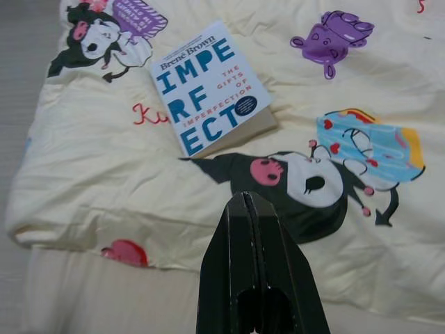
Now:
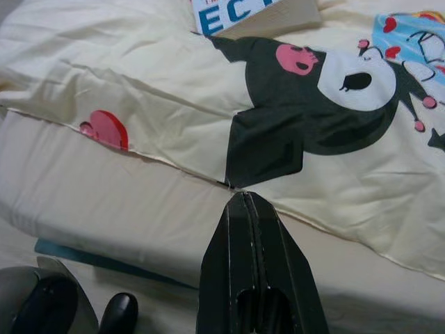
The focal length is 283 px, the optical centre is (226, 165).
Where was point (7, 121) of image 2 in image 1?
[34, 256]
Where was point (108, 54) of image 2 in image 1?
[120, 195]
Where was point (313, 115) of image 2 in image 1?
[290, 215]
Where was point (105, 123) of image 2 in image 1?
[126, 248]
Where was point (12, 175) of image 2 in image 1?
[49, 306]
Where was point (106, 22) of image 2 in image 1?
[112, 167]
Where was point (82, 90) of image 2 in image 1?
[103, 227]
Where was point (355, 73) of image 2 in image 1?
[312, 176]
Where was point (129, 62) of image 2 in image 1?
[139, 200]
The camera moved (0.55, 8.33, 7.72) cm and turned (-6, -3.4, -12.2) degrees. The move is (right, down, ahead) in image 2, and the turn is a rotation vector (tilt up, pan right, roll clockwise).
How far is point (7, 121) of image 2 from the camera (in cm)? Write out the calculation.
Same point in image 1: (34, 256)
Lens distortion: small
With the camera's turn undone = (34, 256) rotated by (6, 3.4, 12.2) degrees = (50, 184)
Shift in y = 184 - 121 = 63 px
Pixels from centre = 184 - 165 = 19 px
Depth = (focal length · move down - pixels from centre · move ahead) / shift = (283 · 8.33 - 19 · 7.72) / 63 = (2357.39 - 146.68) / 63 = 2210.71 / 63 = 35.1 cm
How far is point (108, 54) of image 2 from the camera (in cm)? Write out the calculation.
Same point in image 1: (120, 195)
Lens distortion: small
With the camera's turn undone = (120, 195) rotated by (6, 3.4, 12.2) degrees = (138, 144)
Shift in y = 144 - 54 = 90 px
Pixels from centre = 144 - 165 = -21 px
Depth = (focal length · move down - pixels from centre · move ahead) / shift = (283 · 8.33 - (-21) · 7.72) / 90 = (2357.39 - (-162.12)) / 90 = 2519.51 / 90 = 28.0 cm
